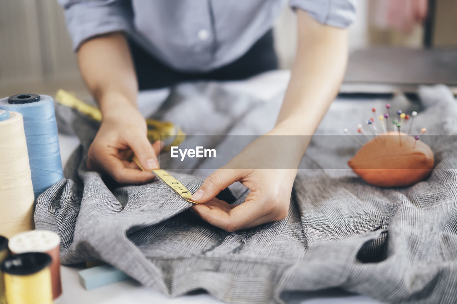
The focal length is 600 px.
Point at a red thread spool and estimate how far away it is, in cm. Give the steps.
Location: (40, 246)
Edges: (25, 232), (60, 294)
Apparent size = √((60 − 25)² + (294 − 232)²) = 71 px
Actual size ≈ 6.5 cm
Distance = focal length × actual size ÷ apparent size = 600 × 6.5 ÷ 71 = 54.9 cm
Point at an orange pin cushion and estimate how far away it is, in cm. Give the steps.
Location: (393, 160)
Edges: (347, 163), (432, 158)
Apparent size = √((432 − 347)² + (163 − 158)²) = 85 px
Actual size ≈ 10.1 cm
Distance = focal length × actual size ÷ apparent size = 600 × 10.1 ÷ 85 = 71.3 cm
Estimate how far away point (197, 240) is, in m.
0.603
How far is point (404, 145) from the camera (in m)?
0.712
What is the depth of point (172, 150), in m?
0.815
